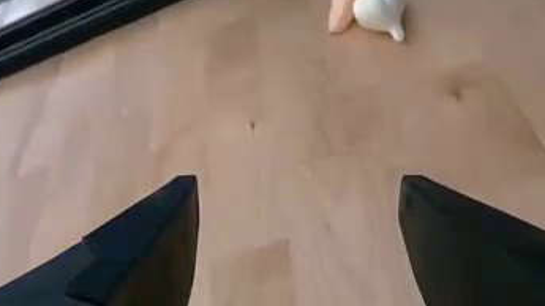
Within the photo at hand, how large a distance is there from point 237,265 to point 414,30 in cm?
19.0

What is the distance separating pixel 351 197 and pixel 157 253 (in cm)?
22.0

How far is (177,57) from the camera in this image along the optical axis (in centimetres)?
42.6

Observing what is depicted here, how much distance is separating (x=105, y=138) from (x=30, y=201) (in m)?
0.073

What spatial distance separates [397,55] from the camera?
332 mm

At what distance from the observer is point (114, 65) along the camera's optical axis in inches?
18.01

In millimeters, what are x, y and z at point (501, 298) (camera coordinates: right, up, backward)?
(33, -21, -75)

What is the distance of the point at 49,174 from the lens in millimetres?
400

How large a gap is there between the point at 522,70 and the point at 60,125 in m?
0.355

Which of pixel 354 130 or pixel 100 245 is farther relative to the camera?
pixel 354 130

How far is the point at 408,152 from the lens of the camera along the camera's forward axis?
0.942 feet

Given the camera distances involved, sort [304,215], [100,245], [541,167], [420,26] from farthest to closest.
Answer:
[420,26] > [304,215] > [541,167] > [100,245]

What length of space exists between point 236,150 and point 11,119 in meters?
0.258

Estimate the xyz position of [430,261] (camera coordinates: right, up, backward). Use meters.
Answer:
(0.029, -0.020, -0.097)

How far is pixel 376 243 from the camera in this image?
0.264 metres

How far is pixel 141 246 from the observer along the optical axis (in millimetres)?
72

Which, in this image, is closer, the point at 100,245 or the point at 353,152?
the point at 100,245

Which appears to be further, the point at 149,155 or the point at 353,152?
the point at 149,155

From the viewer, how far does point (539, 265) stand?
0.227 feet

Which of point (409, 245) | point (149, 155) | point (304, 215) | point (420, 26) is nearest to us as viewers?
point (409, 245)

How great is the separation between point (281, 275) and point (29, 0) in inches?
20.02

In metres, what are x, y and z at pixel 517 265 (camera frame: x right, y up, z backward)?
(0.033, -0.015, -0.071)

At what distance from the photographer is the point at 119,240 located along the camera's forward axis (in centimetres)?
7.3
